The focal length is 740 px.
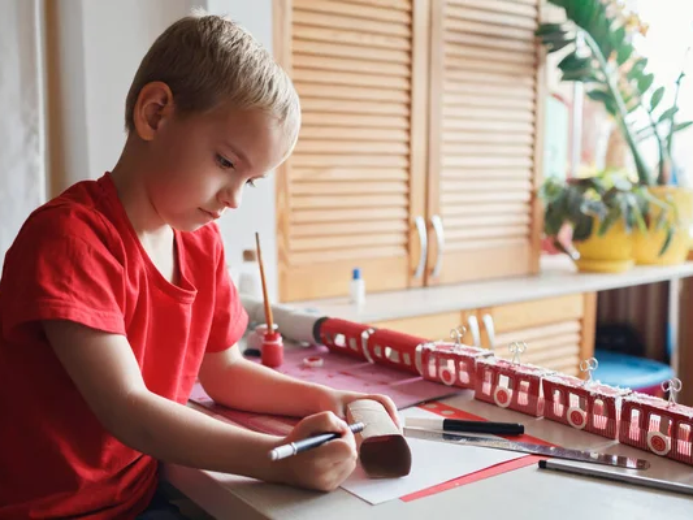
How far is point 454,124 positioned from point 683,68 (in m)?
0.80

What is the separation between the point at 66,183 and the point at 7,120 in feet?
0.77

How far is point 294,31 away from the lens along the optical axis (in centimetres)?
181

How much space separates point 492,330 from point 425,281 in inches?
10.2

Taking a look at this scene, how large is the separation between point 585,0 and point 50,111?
5.28 feet

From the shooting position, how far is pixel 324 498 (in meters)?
0.76

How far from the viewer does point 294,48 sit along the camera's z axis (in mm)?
1814

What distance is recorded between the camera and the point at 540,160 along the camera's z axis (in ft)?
7.97

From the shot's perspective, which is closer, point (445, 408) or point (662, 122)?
point (445, 408)

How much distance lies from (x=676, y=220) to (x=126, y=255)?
2.08 m

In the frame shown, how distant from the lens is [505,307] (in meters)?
2.12

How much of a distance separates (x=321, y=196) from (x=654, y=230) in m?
1.23

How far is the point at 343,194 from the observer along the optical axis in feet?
6.45

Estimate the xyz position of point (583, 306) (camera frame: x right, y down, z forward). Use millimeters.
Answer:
(767, 150, 2385)

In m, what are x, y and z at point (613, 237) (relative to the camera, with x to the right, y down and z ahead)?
(0.87, -0.07, 2.39)

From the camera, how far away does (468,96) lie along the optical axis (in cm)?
219

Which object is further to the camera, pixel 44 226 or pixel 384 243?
pixel 384 243

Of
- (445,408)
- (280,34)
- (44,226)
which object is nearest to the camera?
(44,226)

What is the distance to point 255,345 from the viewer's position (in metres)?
1.37

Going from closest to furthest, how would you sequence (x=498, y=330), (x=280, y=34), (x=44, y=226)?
1. (x=44, y=226)
2. (x=280, y=34)
3. (x=498, y=330)

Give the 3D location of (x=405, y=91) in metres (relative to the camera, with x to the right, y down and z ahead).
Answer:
(0.16, -0.47, 2.04)

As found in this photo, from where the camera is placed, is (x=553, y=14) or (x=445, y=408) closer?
(x=445, y=408)

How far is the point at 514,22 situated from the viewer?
228 centimetres
